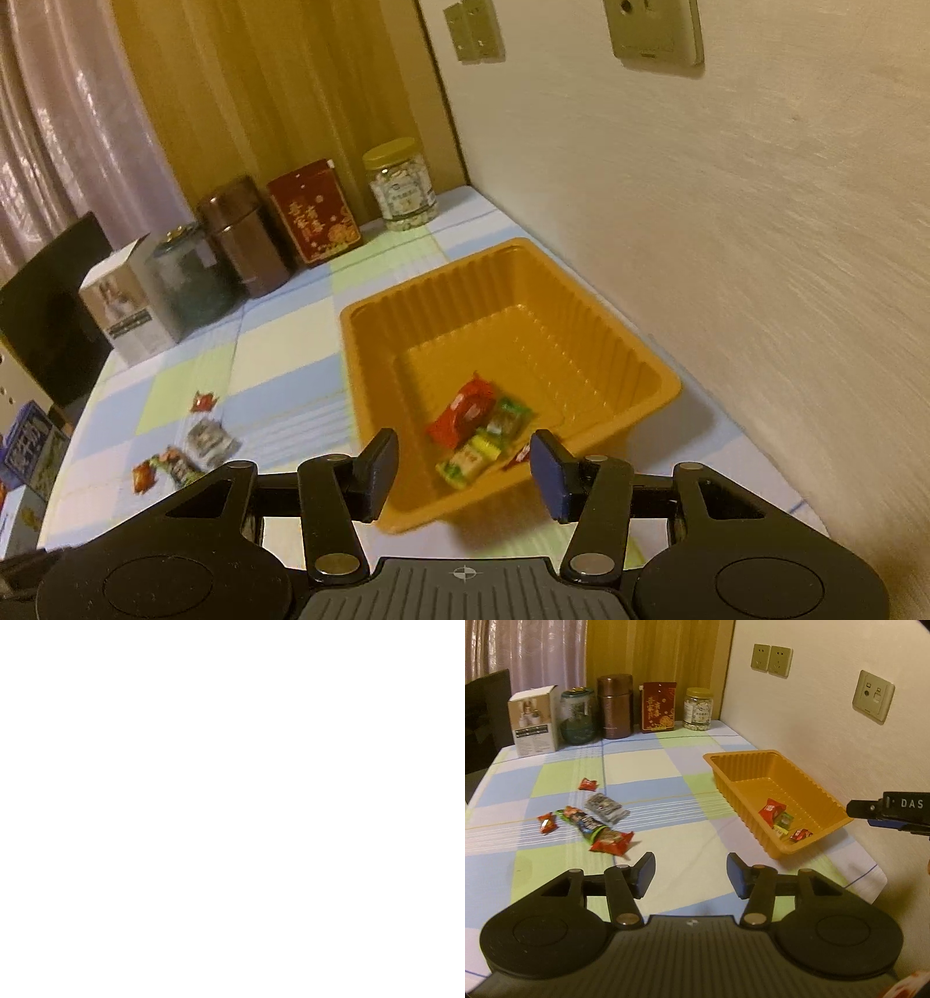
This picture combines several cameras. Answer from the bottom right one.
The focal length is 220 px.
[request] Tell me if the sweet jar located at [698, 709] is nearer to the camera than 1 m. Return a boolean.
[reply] True
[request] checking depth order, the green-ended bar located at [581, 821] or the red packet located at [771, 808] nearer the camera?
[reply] The green-ended bar
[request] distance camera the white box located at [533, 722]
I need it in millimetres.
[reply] ~451 mm
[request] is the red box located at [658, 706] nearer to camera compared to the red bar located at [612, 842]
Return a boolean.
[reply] False
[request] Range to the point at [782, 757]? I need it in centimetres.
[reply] ~48 cm
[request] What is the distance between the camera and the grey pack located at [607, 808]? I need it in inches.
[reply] ~14 in
